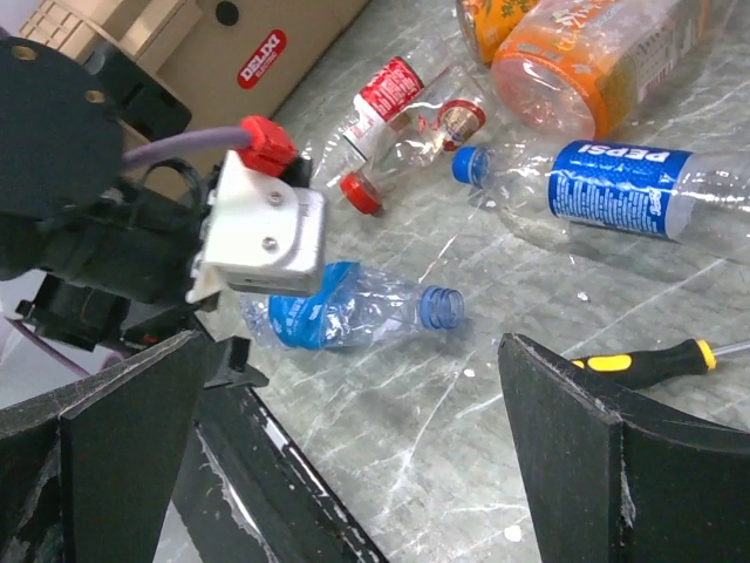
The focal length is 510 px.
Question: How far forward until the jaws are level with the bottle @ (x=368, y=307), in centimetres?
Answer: Roughly 17.6 centimetres.

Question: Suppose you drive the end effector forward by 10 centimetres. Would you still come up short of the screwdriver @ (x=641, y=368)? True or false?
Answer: False.

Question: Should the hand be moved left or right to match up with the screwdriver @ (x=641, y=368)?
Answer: Right.

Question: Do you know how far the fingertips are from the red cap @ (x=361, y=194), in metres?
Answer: Roughly 0.319 metres.

